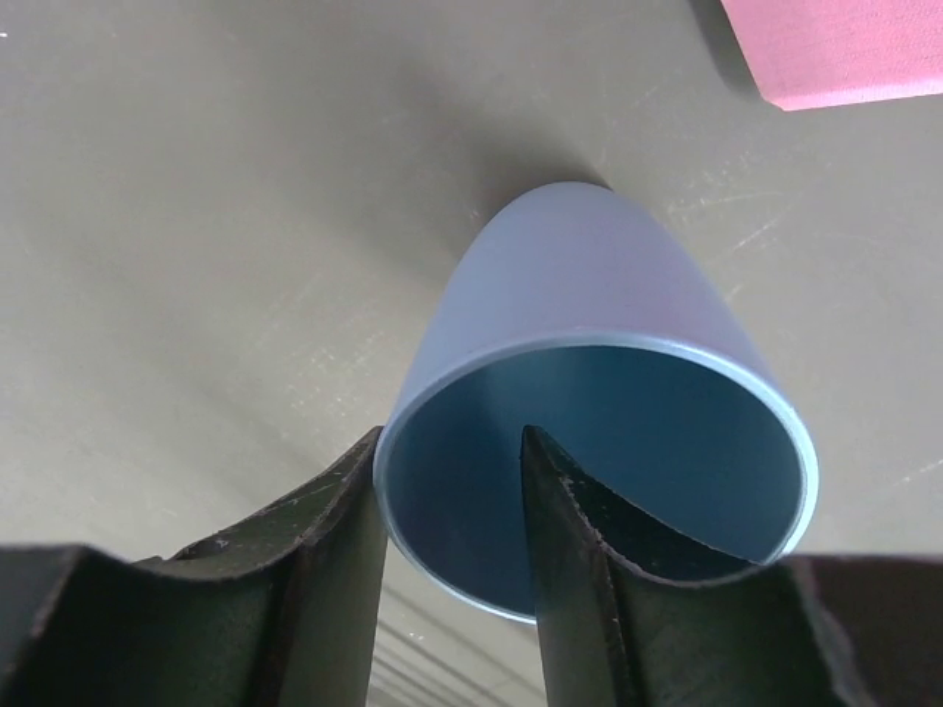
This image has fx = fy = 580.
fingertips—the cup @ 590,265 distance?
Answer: about 5.8 cm
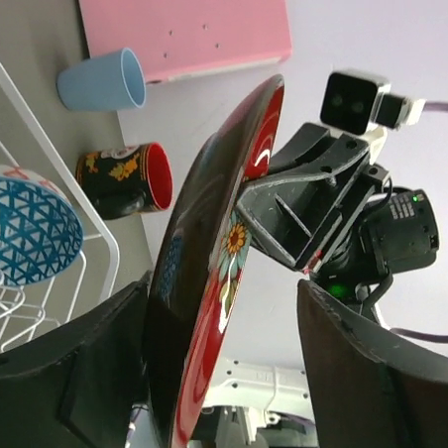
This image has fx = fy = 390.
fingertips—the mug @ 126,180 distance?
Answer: about 42.2 cm
